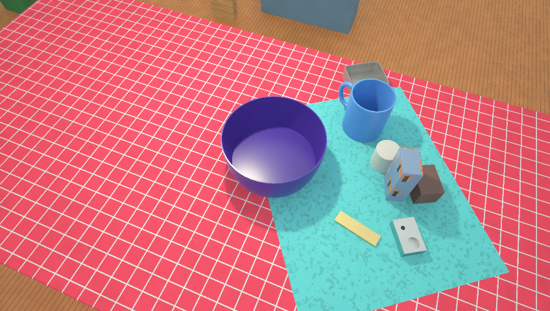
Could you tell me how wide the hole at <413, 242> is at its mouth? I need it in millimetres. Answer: 21
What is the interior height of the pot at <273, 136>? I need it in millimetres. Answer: 81
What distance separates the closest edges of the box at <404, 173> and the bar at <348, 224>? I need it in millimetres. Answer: 73
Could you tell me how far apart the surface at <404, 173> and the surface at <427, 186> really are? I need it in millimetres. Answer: 91
